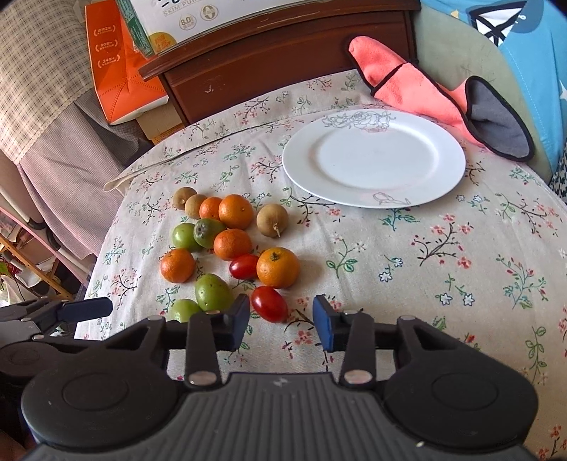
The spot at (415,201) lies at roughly 20 centimeters from the camera.
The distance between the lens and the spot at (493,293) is 14 centimeters.
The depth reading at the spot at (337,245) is 21 centimeters.
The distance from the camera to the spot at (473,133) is 23 centimeters.
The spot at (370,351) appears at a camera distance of 7 centimeters.
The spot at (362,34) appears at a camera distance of 33 centimeters.
